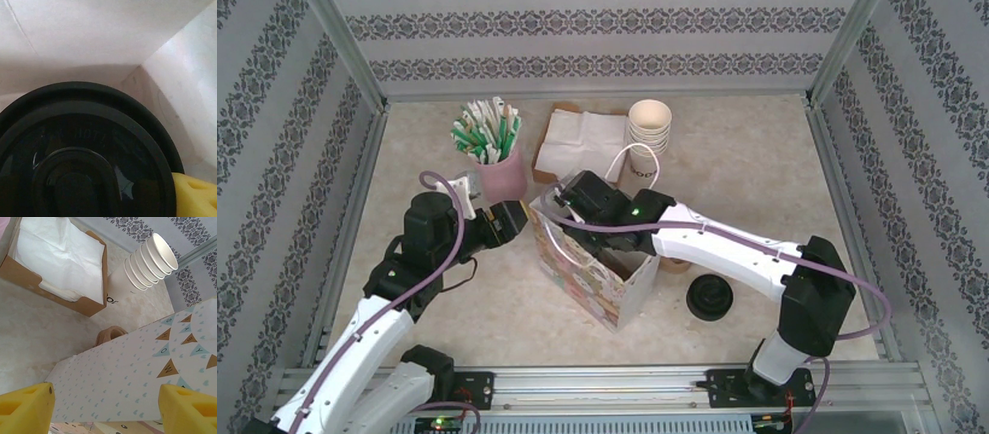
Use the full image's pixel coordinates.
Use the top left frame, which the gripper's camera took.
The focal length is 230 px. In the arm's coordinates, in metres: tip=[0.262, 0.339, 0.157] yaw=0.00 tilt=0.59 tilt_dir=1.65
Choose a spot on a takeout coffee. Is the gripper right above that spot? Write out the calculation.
Takeout coffee: at (75, 156)
Where the gripper would land: (77, 187)
Offset right in the image ≈ 0.001 m
Offset up in the image ≈ 0.014 m
Image right, in the arm's axes = (cos(yaw), sin(yaw)) = (cos(0.00), sin(0.00)) = (1.000, 0.000)
Image up, in the arm's axes = (-sin(yaw), cos(yaw)) = (0.000, 1.000)
Move = offset right × image right + offset up × image up = 0.001 × (1.000, 0.000) + 0.014 × (0.000, 1.000) = (0.001, 0.014) m
Target = tip + move = (0.262, 0.339) + (0.001, 0.014) = (0.263, 0.353) m
Distance to move = √(0.001² + 0.014²) = 0.014 m
Lined up (within 0.02 m)? 0.014 < 0.02, so yes
